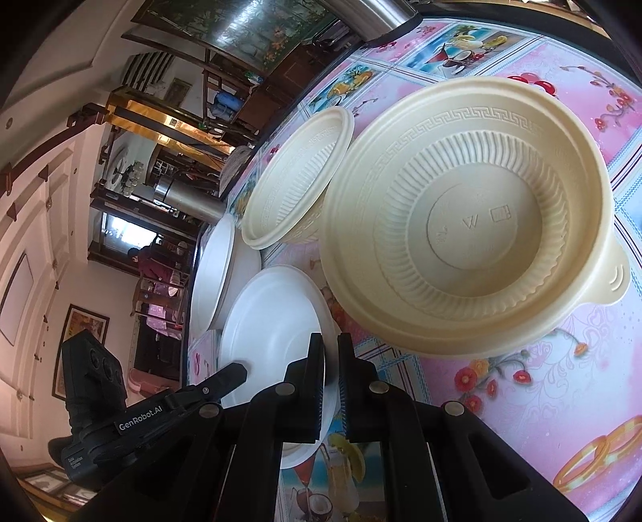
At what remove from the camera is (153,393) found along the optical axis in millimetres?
2785

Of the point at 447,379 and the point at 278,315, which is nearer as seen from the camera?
the point at 447,379

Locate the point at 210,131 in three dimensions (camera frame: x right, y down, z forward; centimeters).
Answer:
(-147.7, -183.0, 246.9)

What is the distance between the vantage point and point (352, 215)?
0.448 ft

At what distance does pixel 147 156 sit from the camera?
4127 millimetres

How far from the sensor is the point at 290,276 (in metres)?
0.155

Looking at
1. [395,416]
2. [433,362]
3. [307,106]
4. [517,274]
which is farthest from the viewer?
[307,106]

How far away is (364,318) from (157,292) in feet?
8.521

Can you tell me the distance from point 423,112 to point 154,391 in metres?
4.226

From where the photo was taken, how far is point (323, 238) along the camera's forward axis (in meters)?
0.130

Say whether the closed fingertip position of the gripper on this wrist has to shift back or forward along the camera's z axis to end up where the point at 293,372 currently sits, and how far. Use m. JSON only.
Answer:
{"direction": "back", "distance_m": 0.034}

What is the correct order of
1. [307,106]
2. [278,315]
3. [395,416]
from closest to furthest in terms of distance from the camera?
1. [395,416]
2. [278,315]
3. [307,106]

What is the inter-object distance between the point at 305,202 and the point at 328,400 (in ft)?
0.367

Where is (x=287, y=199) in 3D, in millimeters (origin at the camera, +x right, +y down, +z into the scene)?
(-42, -81, 249)

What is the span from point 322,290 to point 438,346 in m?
0.125

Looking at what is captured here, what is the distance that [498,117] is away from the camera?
88 mm

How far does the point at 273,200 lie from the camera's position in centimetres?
24.2

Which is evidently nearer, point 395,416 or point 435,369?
point 395,416

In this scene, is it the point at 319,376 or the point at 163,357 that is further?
the point at 163,357

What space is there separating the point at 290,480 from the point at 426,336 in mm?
176

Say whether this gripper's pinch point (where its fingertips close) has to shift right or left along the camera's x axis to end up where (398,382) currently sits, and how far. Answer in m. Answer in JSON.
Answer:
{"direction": "right", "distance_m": 0.038}

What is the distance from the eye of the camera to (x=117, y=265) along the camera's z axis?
3.748m

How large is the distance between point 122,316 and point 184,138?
345.8 centimetres

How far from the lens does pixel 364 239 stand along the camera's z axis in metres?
0.136

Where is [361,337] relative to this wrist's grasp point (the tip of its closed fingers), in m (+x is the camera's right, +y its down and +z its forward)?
(0.020, 0.002, 0.022)

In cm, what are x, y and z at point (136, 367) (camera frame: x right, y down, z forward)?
(-312.4, 148.7, 292.8)

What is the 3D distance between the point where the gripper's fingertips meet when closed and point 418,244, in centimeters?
7.7
